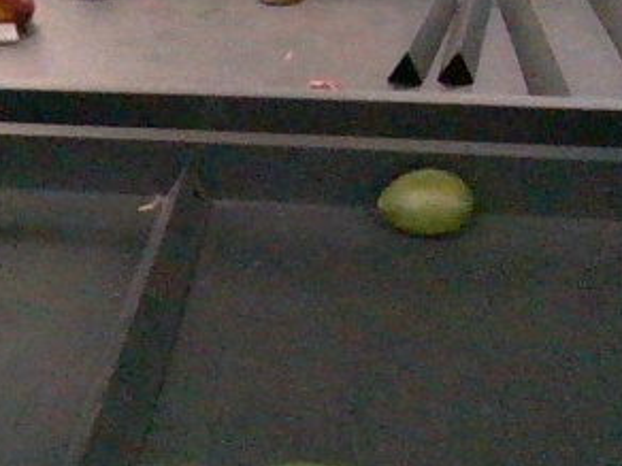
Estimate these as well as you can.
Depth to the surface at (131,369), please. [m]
I'd say 0.630 m.
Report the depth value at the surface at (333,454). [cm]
Its depth is about 63.2 cm.
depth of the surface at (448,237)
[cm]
Roughly 88.3 cm.
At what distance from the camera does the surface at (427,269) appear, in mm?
About 837 mm.
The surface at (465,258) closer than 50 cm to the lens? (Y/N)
N
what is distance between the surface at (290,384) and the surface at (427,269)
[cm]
approx 21.0 cm
